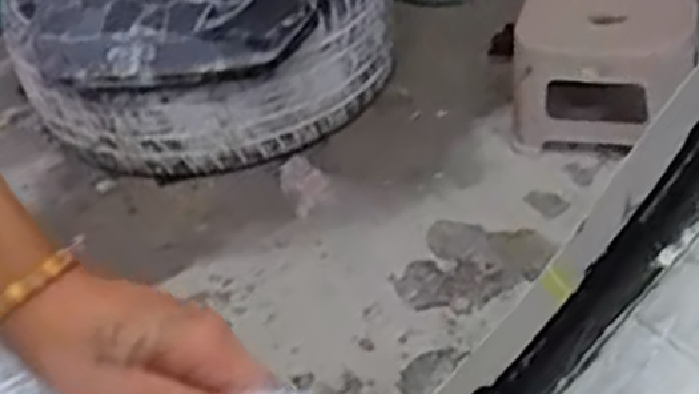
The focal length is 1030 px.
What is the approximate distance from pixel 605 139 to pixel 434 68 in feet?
1.451

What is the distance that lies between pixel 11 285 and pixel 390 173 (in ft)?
3.794

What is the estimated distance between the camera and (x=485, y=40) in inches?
74.59

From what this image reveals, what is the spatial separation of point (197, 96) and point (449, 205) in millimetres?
395

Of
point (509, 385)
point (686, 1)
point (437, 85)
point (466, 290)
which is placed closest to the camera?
point (509, 385)

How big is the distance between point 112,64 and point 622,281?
100.0 centimetres

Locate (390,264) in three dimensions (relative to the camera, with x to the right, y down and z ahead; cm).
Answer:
(5.6, 9.1, 139.0)

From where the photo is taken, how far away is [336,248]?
143.7 cm

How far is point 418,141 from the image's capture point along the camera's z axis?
1641mm

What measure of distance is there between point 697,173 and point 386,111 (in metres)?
1.082

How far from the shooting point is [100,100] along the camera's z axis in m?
1.561

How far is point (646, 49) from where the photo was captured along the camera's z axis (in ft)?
4.774

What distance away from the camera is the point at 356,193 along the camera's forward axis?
1528 millimetres

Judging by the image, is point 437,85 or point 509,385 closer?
point 509,385

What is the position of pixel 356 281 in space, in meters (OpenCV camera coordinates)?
(0.010, 0.112, 1.374)

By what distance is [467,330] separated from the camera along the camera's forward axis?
127.5 centimetres

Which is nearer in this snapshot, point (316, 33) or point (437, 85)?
point (316, 33)

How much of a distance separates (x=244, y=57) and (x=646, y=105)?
1.864ft

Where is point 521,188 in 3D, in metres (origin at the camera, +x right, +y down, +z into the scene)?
(0.249, -0.013, 1.483)

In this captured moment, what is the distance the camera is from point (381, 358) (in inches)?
50.15

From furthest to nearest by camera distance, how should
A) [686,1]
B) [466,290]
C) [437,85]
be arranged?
1. [437,85]
2. [686,1]
3. [466,290]

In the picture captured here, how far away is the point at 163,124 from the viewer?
1562 millimetres
